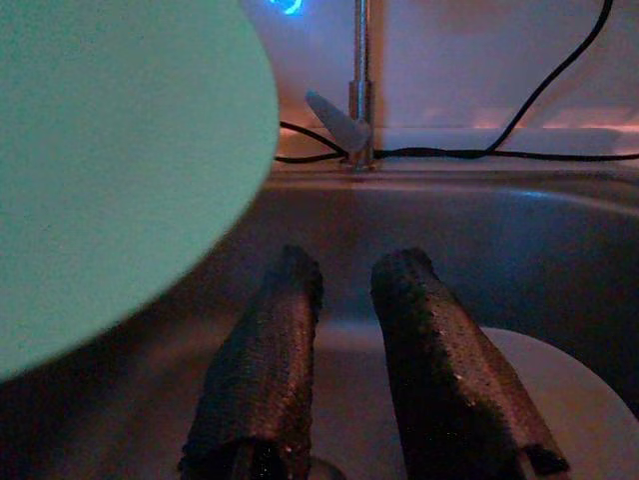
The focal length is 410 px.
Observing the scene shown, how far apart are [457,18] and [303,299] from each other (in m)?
0.445

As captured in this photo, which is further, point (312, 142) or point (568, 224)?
point (312, 142)

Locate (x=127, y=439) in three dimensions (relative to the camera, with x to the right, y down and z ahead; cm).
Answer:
(-16.4, 17.6, 33.9)

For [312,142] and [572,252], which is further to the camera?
[312,142]

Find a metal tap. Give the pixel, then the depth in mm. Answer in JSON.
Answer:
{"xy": [358, 90], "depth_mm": 406}

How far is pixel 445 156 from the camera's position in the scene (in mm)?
476

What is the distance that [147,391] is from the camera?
378 mm

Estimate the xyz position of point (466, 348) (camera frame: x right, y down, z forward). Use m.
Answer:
(0.024, 0.019, 0.064)

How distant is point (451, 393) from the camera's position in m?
0.060

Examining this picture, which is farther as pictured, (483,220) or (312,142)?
(312,142)

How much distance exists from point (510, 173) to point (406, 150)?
121 millimetres

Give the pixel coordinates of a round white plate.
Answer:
(559,391)

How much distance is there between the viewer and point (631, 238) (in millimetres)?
325

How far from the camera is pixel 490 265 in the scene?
40.1cm

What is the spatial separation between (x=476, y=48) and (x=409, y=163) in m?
0.140

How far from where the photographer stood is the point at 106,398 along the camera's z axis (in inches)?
13.69

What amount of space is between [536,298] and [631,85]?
0.839 ft

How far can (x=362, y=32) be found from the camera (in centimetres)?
38.5

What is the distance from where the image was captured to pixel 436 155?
1.568ft
